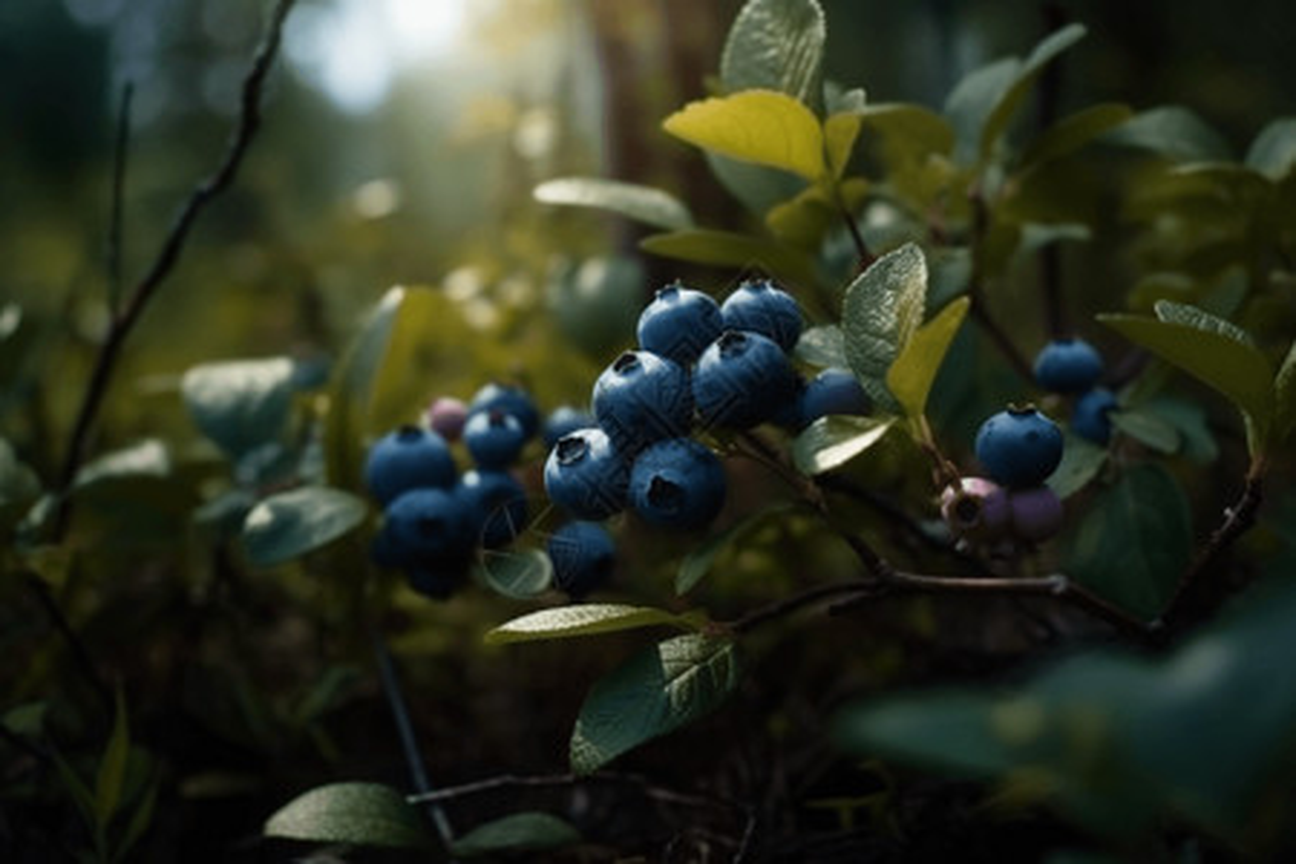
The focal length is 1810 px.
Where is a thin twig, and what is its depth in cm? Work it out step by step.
Location: (410, 738)
Edge pixels: (375, 632), (447, 845)
Span in pixels = sqrt((447 - 375)**2 + (845 - 632)**2) = 225 px
Actual span ~ 3.5 cm
Distance from the camera = focal length * actual span / span in pixels = 1810 * 3.5 / 225 = 28.2 cm
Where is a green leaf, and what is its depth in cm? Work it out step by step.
Location: (586, 623)
Edge pixels: (488, 635), (692, 620)
Span in pixels = sqrt((692 - 488)**2 + (635 - 620)**2) = 205 px
Actual span ~ 2.4 cm
Distance from the camera = focal length * actual span / span in pixels = 1810 * 2.4 / 205 = 21.2 cm
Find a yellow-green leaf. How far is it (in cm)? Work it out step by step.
Location: (756, 131)
Edge pixels: (669, 116), (822, 145)
Span in pixels = sqrt((822 - 669)**2 + (145 - 116)**2) = 156 px
Actual span ~ 2.1 cm
Distance from the camera = focal length * actual span / span in pixels = 1810 * 2.1 / 156 = 24.4 cm
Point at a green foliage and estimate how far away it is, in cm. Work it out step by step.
Location: (349, 819)
Edge pixels: (272, 816), (421, 822)
Span in pixels = sqrt((421 - 272)**2 + (822 - 816)**2) = 149 px
Actual span ~ 2.0 cm
Distance from the camera = focal length * actual span / span in pixels = 1810 * 2.0 / 149 = 24.3 cm
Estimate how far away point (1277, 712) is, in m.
0.143
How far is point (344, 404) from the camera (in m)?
0.292
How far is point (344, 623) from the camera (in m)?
0.306
